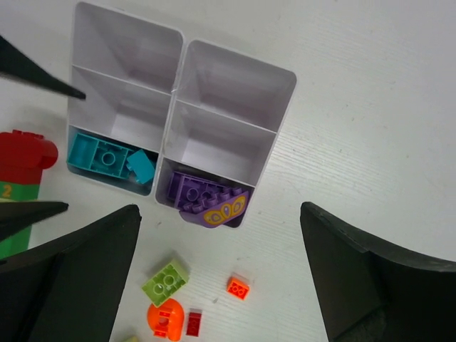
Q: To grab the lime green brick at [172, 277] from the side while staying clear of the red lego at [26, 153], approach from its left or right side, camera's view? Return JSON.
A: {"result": "right"}
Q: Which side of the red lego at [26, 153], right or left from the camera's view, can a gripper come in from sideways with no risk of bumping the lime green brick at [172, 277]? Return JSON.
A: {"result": "left"}
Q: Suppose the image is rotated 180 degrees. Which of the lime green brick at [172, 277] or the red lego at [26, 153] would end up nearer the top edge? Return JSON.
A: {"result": "the lime green brick"}
